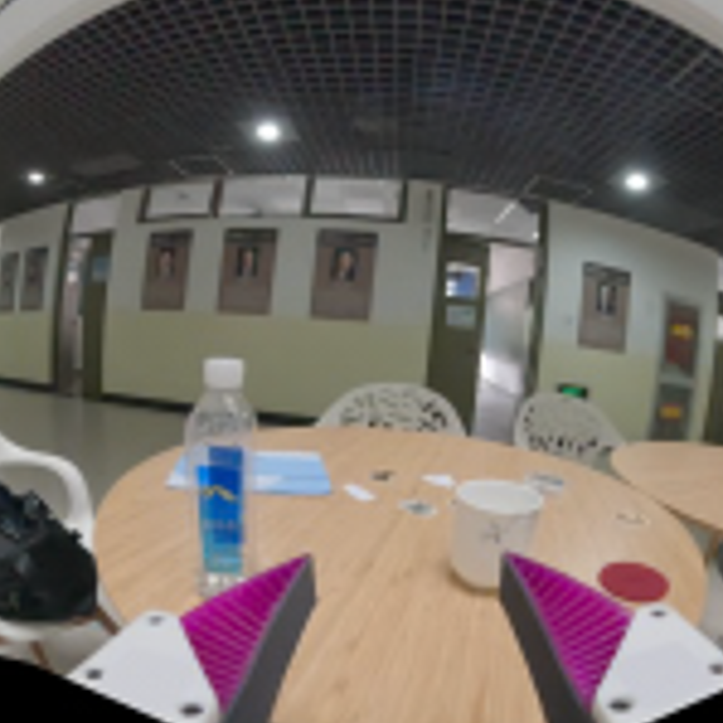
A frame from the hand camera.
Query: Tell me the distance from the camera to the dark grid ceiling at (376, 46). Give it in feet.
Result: 5.9 feet
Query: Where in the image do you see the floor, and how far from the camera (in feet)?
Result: (109, 443), 10.2 feet
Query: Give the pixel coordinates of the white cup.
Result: (497, 516)
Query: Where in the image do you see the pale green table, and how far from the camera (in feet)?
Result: I can't spot any pale green table.
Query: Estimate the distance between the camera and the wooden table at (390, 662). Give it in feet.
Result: 0.9 feet
